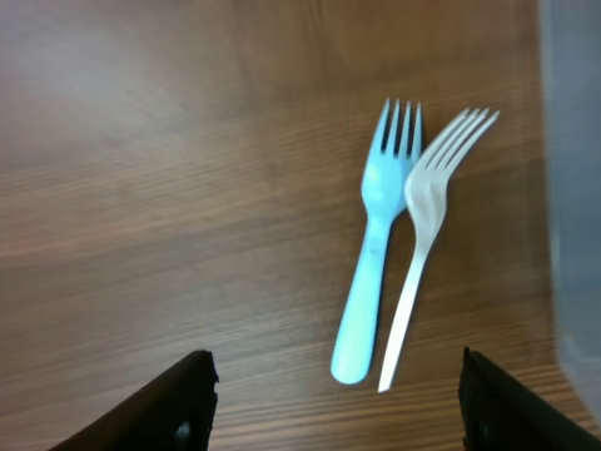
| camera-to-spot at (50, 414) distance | 277 mm |
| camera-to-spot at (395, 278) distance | 217 mm |
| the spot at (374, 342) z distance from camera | 232 mm |
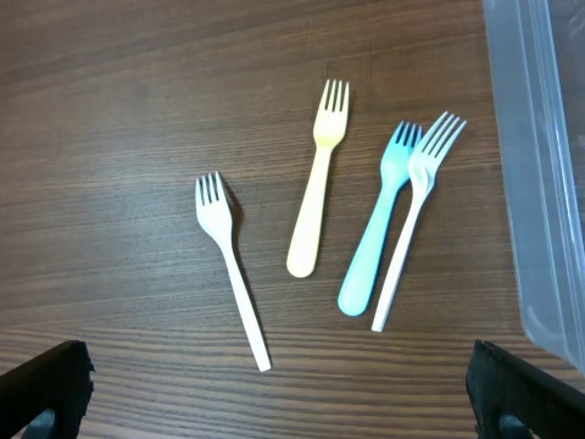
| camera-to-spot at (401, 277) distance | 305 mm |
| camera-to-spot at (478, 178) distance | 307 mm |
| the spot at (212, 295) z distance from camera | 326 mm |
